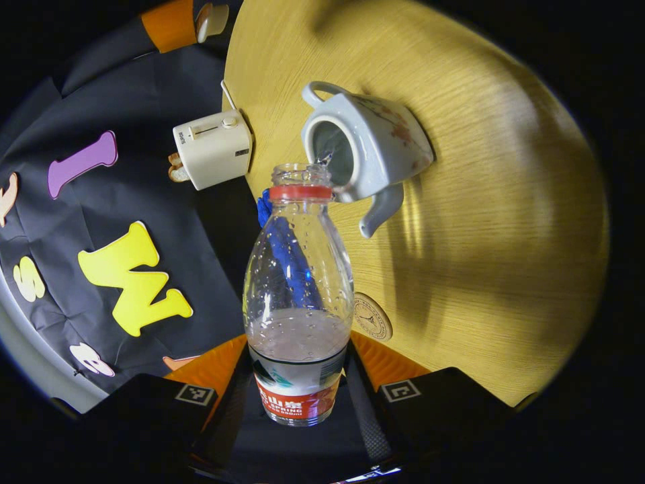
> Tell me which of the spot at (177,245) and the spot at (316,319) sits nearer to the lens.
It's the spot at (316,319).
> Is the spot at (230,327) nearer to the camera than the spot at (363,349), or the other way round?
Looks like the spot at (363,349).
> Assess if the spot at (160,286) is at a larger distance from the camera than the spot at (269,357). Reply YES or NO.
YES.
